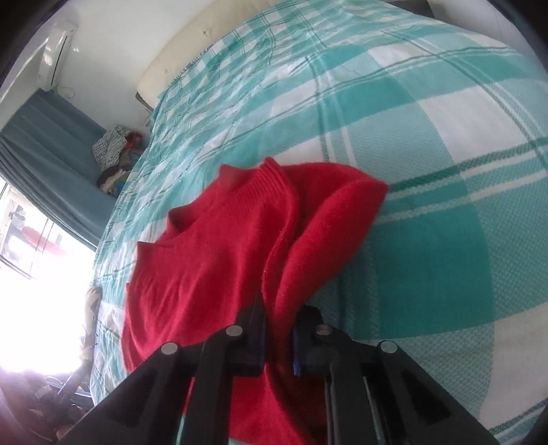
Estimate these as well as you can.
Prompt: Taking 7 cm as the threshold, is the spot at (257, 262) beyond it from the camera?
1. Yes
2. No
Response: 1.

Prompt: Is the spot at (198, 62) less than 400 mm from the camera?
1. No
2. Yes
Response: 1.

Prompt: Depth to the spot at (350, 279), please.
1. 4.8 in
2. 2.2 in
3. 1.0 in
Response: 1.

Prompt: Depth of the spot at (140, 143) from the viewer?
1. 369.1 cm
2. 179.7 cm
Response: 2.

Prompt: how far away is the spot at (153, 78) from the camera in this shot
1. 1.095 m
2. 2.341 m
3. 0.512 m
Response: 1.

